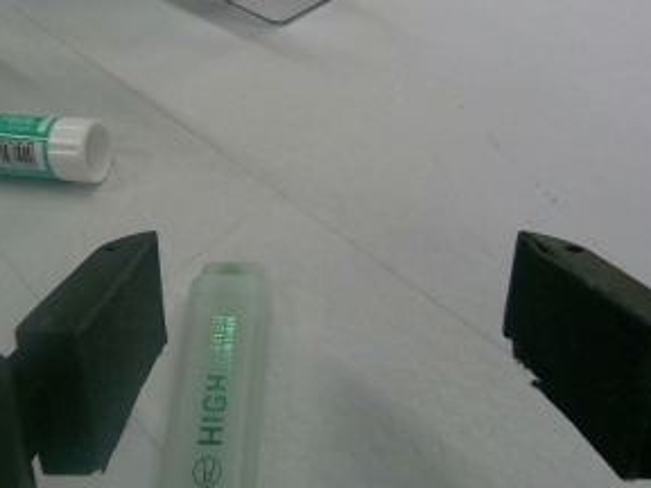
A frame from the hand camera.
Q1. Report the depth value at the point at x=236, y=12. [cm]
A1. 28.0 cm.

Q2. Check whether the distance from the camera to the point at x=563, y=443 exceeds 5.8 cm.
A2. Yes.

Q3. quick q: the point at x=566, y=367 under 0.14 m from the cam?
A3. Yes.

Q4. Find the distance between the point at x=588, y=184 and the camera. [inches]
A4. 8.0 in.

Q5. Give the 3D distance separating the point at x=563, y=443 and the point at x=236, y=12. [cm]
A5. 26.4 cm.

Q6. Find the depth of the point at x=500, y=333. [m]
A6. 0.161 m.

